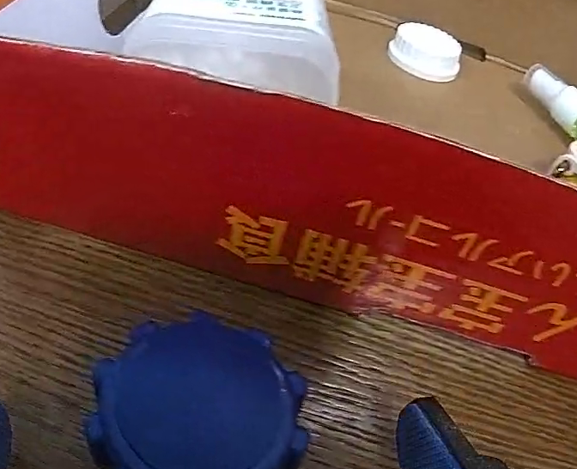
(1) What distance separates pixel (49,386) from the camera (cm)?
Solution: About 12.3 cm
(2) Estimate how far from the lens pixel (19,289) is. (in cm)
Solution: About 14.1 cm
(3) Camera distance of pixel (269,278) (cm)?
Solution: About 15.0 cm
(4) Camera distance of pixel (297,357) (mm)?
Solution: About 142 mm
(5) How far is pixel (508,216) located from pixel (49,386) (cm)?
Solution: About 12.0 cm
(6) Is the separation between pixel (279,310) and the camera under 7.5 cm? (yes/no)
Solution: No
